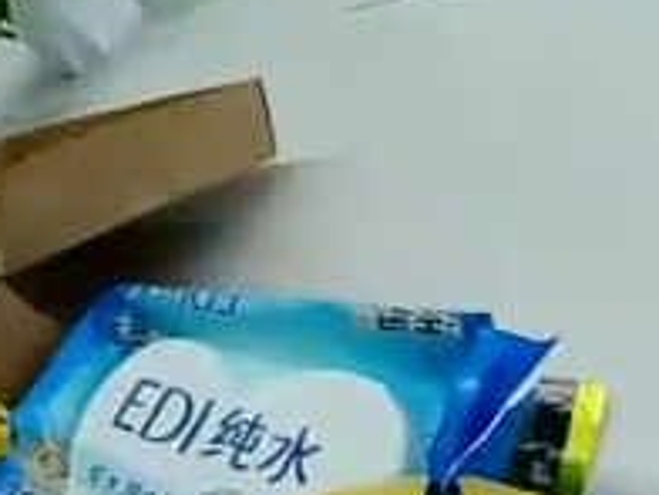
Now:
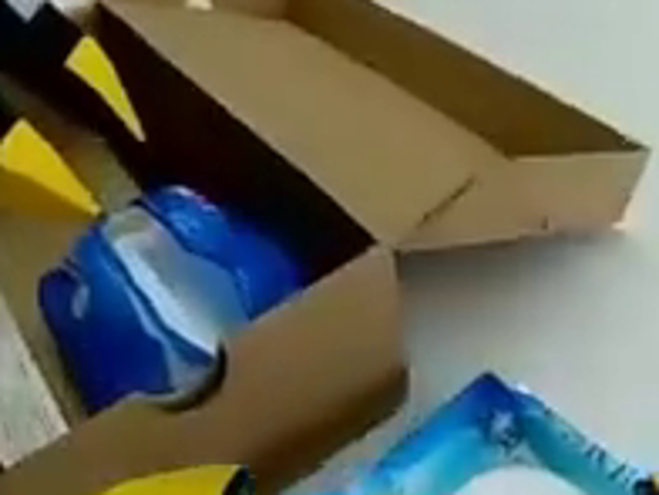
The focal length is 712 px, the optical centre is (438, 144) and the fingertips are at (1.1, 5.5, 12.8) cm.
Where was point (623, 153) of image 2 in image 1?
[229, 91]
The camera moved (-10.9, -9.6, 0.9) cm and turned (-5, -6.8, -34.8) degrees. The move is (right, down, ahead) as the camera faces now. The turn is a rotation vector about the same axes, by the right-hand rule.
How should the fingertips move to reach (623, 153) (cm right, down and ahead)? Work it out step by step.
Same point in image 1: (229, 91)
Lens distortion: small
Without the rotation = (229, 91) rotated by (5, 6.8, 34.8) degrees = (395, -51)
Shift in x = 395 − 623 = -228 px
Pixels from centre = 395 − 438 = -43 px
Depth = (focal length × move right − pixels from centre × move ahead) ÷ shift = (712 × (-10.9) − (-43) × 0.9) ÷ (-228) = (-7760.8 − (-38.7)) ÷ (-228) = -7722.1 ÷ (-228) = 33.9 cm
Right of the camera ≈ 9.0 cm
Down from the camera ≈ 0.4 cm
Offset = (right, down, depth) − fingertips = (9.0, 0.4, 33.9) − (1.1, 5.5, 12.8) = (7.9, -5.1, 21.1) cm
Is that point where the fingertips would close? no
